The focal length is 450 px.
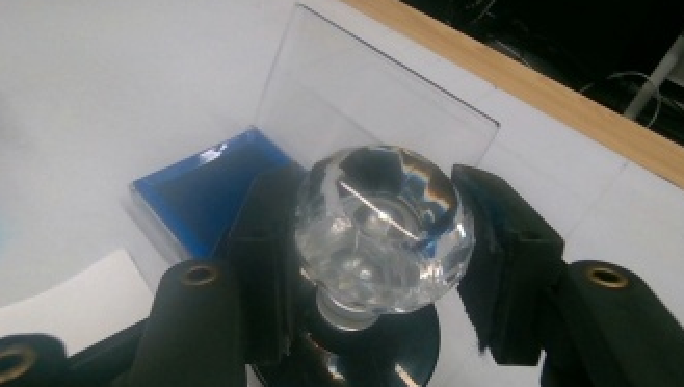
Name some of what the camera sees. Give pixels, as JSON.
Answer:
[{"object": "stamp", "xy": [379, 252]}]

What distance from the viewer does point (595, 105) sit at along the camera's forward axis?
435mm

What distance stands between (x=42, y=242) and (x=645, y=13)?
172.1cm

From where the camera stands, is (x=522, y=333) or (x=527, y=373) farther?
(x=527, y=373)

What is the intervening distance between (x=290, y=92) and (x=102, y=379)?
8.97 inches

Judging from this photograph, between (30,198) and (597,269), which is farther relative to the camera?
(30,198)

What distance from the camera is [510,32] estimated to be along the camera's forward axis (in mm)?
1901

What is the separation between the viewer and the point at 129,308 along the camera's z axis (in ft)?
0.704

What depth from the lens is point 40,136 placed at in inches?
11.30

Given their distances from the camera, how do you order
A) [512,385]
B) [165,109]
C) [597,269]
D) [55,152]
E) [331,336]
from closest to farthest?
[597,269], [331,336], [512,385], [55,152], [165,109]

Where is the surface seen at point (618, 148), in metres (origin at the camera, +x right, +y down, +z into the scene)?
(0.236, -0.038, 0.384)

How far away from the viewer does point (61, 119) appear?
0.986 feet

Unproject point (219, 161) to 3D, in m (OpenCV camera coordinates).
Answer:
(-0.074, -0.019, 0.271)

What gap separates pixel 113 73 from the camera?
343 mm

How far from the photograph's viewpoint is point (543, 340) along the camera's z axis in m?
0.074

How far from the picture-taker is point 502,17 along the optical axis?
1.870 m

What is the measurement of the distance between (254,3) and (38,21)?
19.2 centimetres

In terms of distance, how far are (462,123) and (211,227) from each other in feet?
0.452
